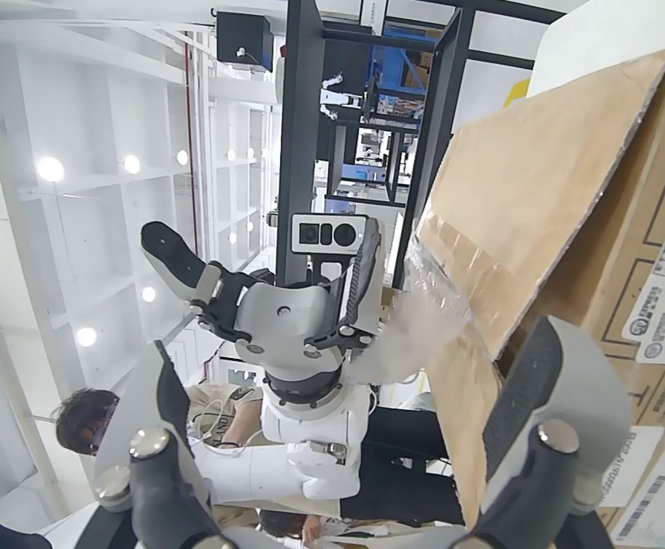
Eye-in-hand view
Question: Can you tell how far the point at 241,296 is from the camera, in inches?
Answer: Close to 9.4 in.

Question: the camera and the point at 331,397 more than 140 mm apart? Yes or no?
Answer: Yes

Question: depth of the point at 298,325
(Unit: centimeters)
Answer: Roughly 22.5 cm from the viewpoint.

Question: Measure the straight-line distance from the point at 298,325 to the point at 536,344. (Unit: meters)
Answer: Around 0.157 m.

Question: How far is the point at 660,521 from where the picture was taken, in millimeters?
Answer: 152 mm, roughly.

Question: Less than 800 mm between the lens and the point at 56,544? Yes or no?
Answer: Yes

